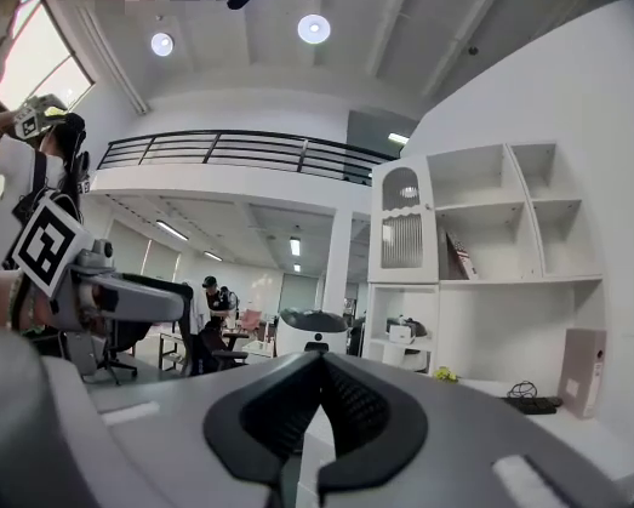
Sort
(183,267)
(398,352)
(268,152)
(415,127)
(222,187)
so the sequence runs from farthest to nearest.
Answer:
1. (183,267)
2. (415,127)
3. (268,152)
4. (222,187)
5. (398,352)

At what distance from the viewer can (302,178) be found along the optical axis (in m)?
2.41

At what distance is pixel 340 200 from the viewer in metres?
2.37

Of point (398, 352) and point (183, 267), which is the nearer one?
point (398, 352)

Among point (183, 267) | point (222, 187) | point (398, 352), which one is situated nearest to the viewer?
point (398, 352)

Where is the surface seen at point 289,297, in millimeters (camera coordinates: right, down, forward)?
(-904, 1404, 5751)

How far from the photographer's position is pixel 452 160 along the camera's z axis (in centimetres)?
74.1

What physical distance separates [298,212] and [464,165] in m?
2.65

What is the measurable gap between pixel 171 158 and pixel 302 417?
4181 mm

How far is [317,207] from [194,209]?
2733 millimetres

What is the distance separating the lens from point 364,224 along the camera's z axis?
2.77 m

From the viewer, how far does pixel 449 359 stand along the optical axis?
112.5 centimetres

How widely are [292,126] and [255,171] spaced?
1366 millimetres

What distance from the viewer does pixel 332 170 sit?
2702mm

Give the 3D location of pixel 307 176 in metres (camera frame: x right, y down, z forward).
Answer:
(-0.135, -1.067, 2.420)

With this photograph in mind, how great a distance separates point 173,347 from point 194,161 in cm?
303.0

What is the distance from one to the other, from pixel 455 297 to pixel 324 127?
3369 millimetres

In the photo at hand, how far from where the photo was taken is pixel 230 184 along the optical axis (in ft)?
7.70

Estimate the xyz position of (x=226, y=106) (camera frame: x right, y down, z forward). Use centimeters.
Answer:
(-187.4, -306.6, 300.9)

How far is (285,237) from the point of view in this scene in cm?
416.0

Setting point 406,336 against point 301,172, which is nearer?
point 406,336

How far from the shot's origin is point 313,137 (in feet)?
9.41

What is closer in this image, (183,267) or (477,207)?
(477,207)
